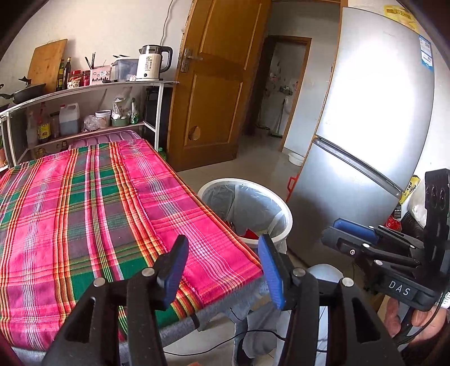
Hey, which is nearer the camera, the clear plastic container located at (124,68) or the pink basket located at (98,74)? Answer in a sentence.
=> The pink basket is in front.
